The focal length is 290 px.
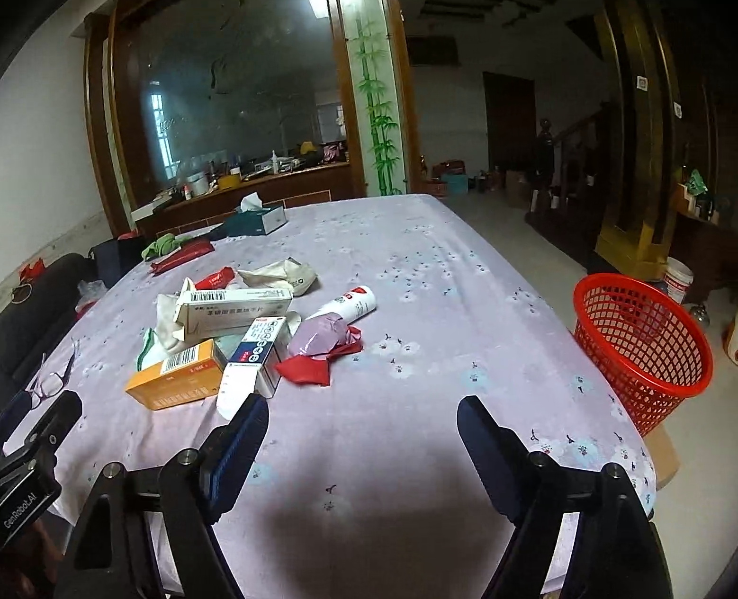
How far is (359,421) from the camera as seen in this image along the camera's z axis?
0.20 m

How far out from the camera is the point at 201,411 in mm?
218

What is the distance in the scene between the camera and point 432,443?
177 mm

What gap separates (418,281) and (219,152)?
1.38 m

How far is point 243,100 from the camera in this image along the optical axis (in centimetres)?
107.9

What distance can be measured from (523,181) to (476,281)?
352.6 cm

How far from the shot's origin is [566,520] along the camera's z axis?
106 mm

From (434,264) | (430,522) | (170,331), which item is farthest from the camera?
(434,264)

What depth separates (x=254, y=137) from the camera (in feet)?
3.88

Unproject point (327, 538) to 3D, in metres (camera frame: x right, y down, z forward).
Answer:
(-0.023, 0.136, 0.123)

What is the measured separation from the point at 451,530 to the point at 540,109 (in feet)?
18.36

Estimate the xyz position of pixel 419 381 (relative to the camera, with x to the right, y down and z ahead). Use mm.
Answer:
(42, 67, 230)

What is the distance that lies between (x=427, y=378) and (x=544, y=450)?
0.11 meters

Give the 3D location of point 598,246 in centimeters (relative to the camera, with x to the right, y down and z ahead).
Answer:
(170.0, -42.4, 164.0)

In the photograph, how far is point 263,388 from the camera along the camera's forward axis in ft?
0.73

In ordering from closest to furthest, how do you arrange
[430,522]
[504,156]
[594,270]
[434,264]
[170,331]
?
[430,522] → [170,331] → [434,264] → [594,270] → [504,156]

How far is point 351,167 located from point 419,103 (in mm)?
3701

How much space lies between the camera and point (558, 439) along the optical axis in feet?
0.50

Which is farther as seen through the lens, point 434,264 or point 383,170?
point 383,170

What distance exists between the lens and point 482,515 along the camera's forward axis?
0.406 feet

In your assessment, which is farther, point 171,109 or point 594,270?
point 594,270

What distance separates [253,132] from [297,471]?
1.46 m

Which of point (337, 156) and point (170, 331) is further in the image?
point (337, 156)
